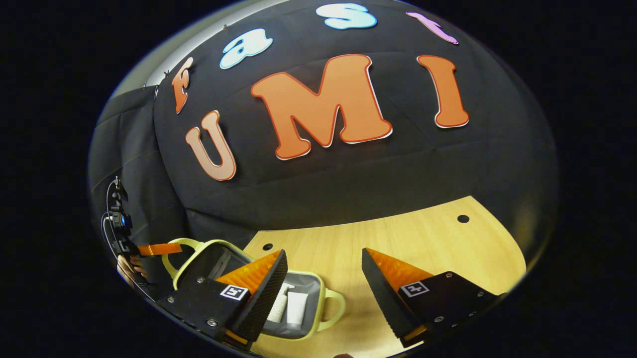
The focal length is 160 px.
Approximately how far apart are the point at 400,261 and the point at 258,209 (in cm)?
65.0

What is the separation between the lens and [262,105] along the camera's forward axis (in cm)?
40.5

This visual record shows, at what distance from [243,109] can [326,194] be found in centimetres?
43.7

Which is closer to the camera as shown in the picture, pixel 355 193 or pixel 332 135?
pixel 332 135

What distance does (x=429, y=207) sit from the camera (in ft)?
1.769

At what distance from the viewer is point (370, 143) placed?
437mm

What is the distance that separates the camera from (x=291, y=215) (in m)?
0.658

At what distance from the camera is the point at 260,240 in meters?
0.726

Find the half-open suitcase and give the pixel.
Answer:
[308,318]

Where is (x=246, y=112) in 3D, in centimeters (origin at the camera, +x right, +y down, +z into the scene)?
(-22.9, -25.3, 42.2)

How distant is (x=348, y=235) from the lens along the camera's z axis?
58.9 cm

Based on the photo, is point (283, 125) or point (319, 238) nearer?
point (283, 125)

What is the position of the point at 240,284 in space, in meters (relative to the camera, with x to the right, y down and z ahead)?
(-0.054, 0.079, 0.079)

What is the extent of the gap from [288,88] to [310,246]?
63.2cm

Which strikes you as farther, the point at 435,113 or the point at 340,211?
the point at 340,211

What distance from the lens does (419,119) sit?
36.5 centimetres

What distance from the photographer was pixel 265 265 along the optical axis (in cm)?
11.3

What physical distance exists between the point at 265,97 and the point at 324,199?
43.8cm
